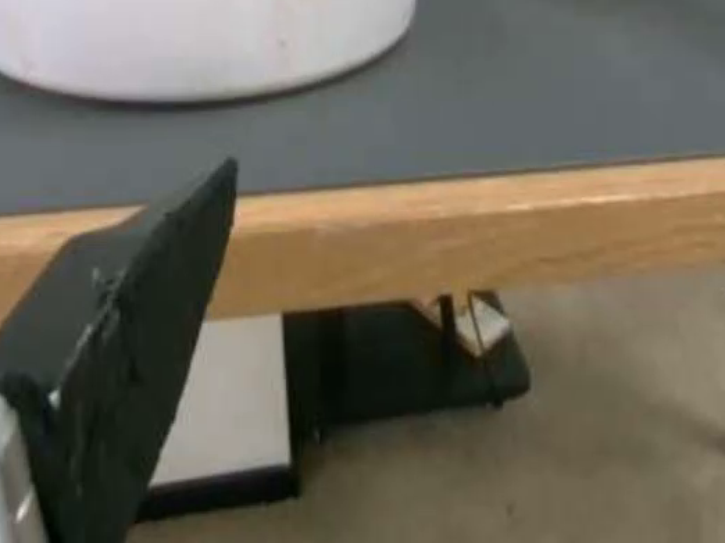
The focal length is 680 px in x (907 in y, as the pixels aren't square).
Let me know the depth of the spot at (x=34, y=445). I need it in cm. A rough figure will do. I'd estimate 8 cm.
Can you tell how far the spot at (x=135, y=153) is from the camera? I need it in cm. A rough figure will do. Maybe 24 cm.
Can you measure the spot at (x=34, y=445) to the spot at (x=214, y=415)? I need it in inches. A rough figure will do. Roughly 42 in in a straight line.
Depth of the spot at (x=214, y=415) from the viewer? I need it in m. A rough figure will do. About 1.12 m.
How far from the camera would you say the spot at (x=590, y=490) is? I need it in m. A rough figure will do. Close to 1.15 m.
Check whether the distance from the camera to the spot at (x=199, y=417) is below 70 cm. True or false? false
